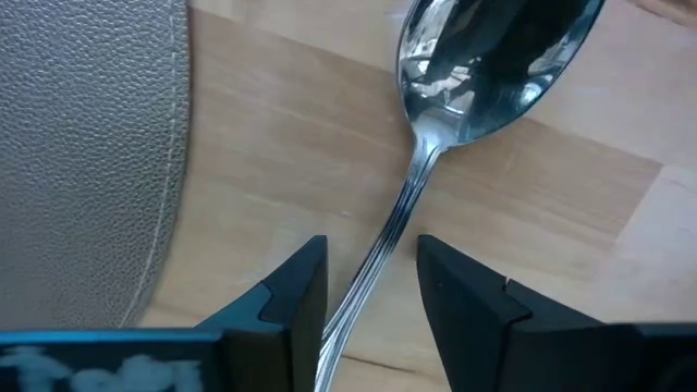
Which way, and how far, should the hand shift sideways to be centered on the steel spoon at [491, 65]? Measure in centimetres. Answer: 2.3 centimetres right
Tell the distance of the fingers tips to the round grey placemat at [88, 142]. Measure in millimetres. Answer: 88 millimetres
